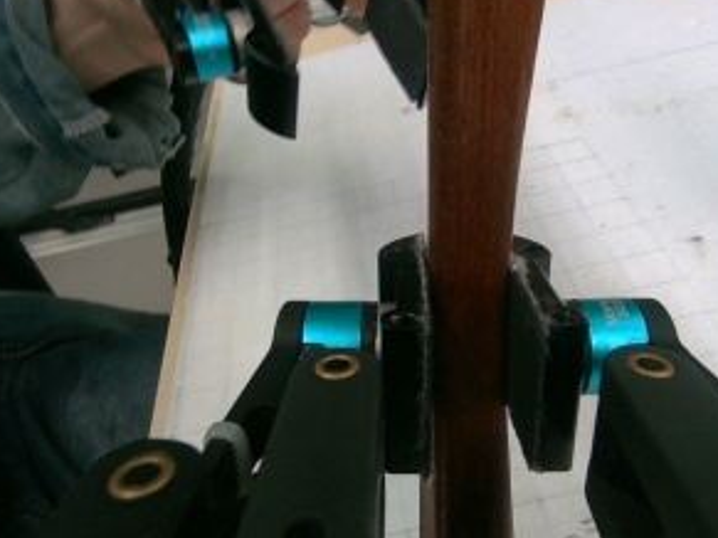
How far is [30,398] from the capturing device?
1.152 ft

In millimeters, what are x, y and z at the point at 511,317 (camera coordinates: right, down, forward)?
(25, 8, 86)

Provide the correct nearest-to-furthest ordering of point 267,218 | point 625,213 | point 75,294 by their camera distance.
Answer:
point 625,213, point 267,218, point 75,294

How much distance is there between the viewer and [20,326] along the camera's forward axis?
1.207 feet

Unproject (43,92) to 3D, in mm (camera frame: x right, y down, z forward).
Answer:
(-157, -88, 279)

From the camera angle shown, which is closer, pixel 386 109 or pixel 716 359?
pixel 716 359

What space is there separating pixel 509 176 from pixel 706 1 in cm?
44.6

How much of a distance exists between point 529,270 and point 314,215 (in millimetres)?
240

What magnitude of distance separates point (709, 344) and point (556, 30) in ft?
0.992

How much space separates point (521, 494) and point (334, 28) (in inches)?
17.95

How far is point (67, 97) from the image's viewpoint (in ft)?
0.925

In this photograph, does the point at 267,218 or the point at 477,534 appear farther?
the point at 267,218

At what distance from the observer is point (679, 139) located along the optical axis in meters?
0.293

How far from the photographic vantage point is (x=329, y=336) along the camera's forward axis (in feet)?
0.267

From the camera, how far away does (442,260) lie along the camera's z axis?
8.8 centimetres

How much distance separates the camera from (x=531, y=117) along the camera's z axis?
34.0 cm

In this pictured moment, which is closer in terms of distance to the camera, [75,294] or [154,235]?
[75,294]

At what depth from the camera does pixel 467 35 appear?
0.073 meters

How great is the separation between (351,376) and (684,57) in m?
0.393

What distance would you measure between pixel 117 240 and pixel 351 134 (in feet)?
4.147

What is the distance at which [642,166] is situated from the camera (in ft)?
0.932

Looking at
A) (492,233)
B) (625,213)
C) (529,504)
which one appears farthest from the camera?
(625,213)

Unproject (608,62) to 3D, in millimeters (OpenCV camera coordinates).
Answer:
(177, -147, 363)
